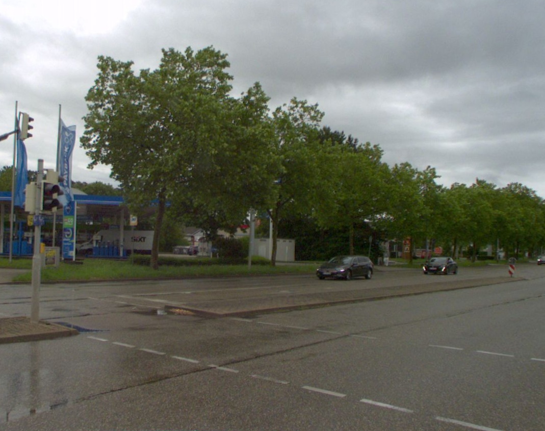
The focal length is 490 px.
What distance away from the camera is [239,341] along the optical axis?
818 centimetres

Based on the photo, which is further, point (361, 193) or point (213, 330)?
point (361, 193)

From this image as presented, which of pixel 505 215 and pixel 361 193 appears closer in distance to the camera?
pixel 361 193

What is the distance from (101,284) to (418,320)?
12.7 m

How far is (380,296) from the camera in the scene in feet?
60.7

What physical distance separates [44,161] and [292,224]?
194 ft

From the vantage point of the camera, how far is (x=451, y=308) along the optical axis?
15.5 metres

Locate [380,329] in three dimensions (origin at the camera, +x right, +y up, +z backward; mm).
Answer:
(1980, -2254, -10525)

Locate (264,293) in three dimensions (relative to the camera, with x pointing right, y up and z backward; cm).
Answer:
(-45, -280, -1831)

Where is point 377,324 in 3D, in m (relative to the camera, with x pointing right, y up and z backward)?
(2.06, -2.31, -11.29)

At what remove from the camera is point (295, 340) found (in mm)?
8681

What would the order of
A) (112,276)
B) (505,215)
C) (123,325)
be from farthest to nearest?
(505,215) → (112,276) → (123,325)

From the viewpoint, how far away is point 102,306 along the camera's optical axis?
12.2 m

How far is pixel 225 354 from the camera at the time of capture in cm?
728

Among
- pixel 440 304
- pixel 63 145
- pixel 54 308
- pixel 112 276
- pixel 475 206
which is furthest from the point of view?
pixel 475 206

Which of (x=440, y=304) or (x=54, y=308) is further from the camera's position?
(x=440, y=304)

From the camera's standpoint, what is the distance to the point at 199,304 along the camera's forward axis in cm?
1294

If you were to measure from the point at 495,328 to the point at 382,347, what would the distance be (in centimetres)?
413

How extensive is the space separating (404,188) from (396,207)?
6.05 feet

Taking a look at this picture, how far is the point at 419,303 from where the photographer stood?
16.6 m

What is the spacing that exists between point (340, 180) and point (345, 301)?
3134 centimetres

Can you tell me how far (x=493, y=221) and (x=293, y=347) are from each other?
71647mm

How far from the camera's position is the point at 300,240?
66.0m
